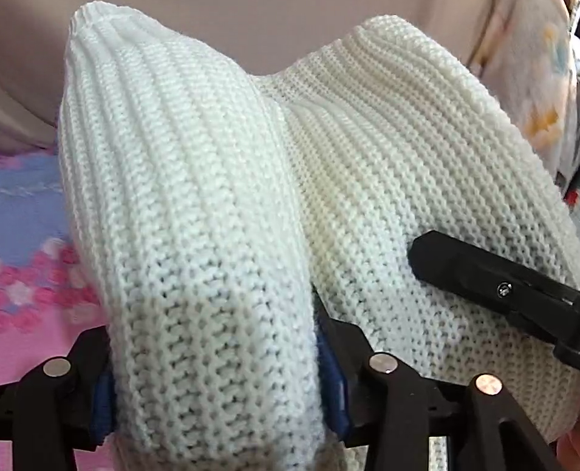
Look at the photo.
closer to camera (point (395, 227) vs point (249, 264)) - point (249, 264)
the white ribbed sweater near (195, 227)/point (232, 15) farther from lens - point (232, 15)
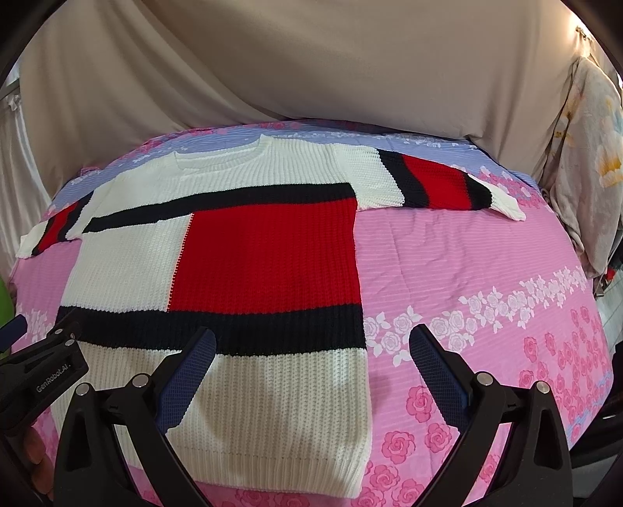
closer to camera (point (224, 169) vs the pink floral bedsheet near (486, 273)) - the pink floral bedsheet near (486, 273)
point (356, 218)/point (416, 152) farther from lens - point (416, 152)
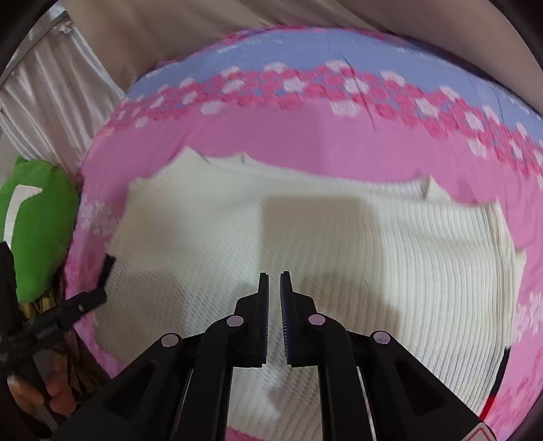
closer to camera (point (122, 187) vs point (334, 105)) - point (334, 105)
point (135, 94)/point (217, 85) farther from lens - point (135, 94)
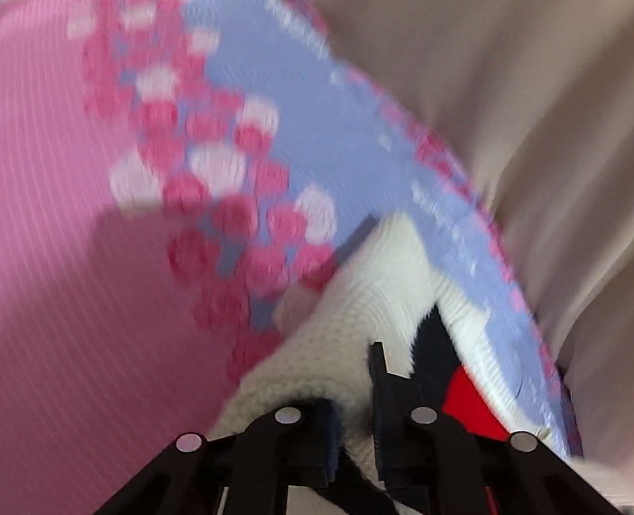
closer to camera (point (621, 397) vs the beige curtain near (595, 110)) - the beige curtain near (595, 110)
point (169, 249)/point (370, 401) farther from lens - point (169, 249)
